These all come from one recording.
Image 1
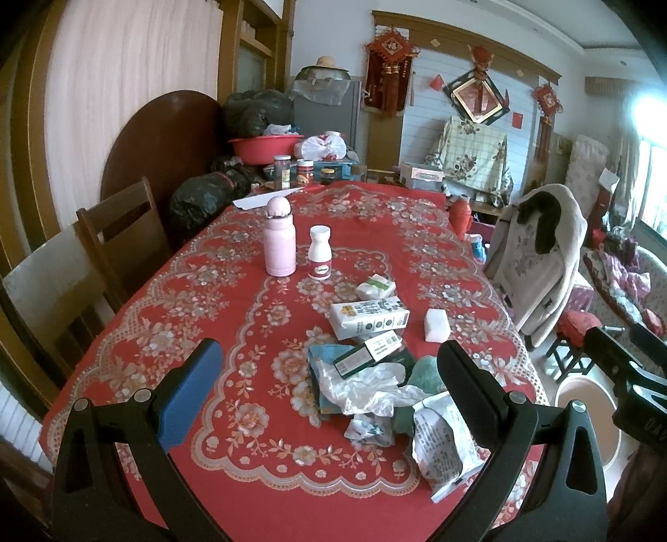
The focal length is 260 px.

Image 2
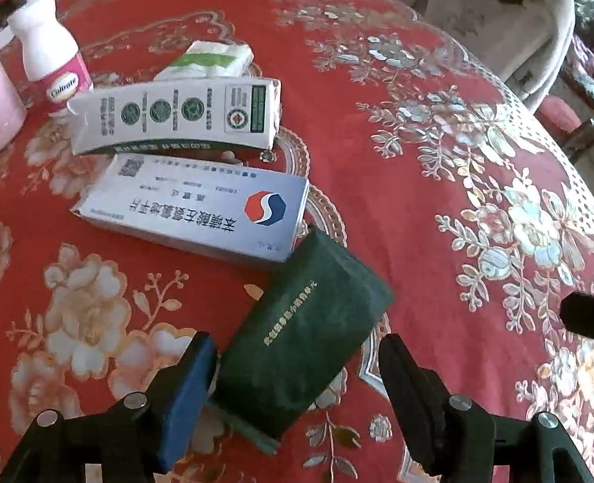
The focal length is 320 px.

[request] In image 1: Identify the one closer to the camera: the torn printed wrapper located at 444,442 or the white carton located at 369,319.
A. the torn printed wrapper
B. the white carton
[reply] A
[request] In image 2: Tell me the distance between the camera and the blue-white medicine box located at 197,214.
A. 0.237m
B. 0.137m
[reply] B
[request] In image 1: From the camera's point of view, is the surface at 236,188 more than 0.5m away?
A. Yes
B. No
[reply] A
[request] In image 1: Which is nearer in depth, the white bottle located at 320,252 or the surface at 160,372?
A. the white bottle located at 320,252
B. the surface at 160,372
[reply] B
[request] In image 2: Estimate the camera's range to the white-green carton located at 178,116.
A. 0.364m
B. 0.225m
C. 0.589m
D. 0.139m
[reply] D
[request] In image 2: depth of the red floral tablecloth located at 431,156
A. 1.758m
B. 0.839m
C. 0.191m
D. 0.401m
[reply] C
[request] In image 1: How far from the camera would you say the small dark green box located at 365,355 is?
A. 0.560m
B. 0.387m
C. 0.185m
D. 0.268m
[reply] D
